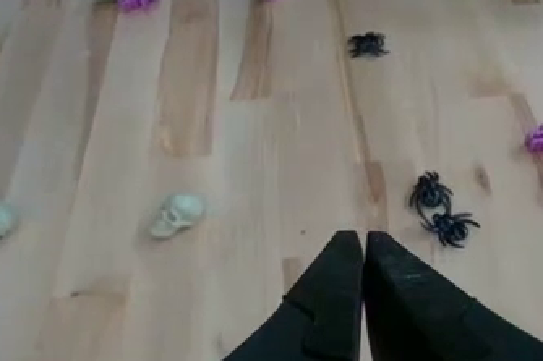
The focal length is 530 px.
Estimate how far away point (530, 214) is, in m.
0.31
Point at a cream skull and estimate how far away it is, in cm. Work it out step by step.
Location: (179, 214)
Edges: (150, 226), (202, 200)
Size in the image = sqrt((202 - 150)^2 + (226 - 200)^2) = 58 px
Actual size ≈ 3.5 cm
Depth = focal length * actual size / size in the image = 530 * 3.5 / 58 = 32.0 cm
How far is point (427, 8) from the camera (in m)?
0.43
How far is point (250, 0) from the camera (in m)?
0.45
